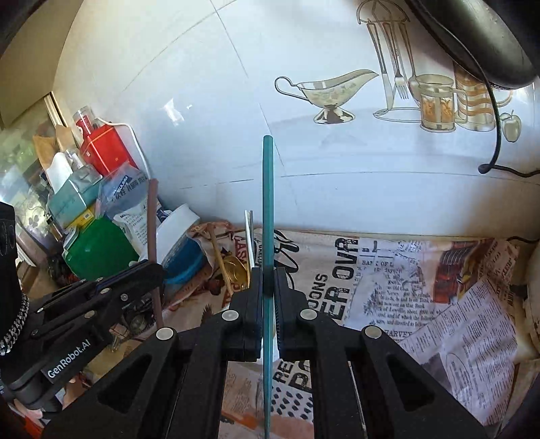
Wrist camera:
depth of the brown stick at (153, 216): 0.160 m.
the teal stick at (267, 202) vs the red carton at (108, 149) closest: The teal stick.
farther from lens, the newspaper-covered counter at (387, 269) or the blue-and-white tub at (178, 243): The blue-and-white tub.
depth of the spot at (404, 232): 0.314 m.
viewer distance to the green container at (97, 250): 0.394 m.
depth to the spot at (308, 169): 0.319 m.
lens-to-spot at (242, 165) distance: 0.367 m.
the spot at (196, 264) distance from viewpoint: 0.451 m.
